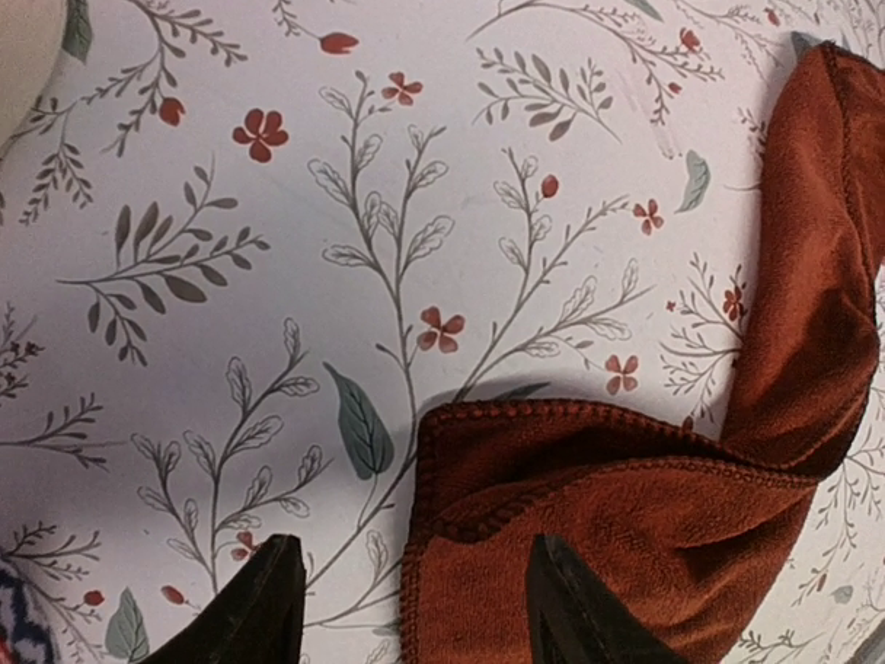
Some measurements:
i'm wondering: would 100 mm forward leave the fingertips short of the floral table cover at (304, 206)? True or false? Answer: false
Horizontally in the frame, is the rust-brown towel at (683, 519) to the right or left of the hand? Answer: right
Horizontally in the photo, is the path from the floral table cover at (304, 206) to the rust-brown towel at (683, 519) to the right or to the left? Answer: right
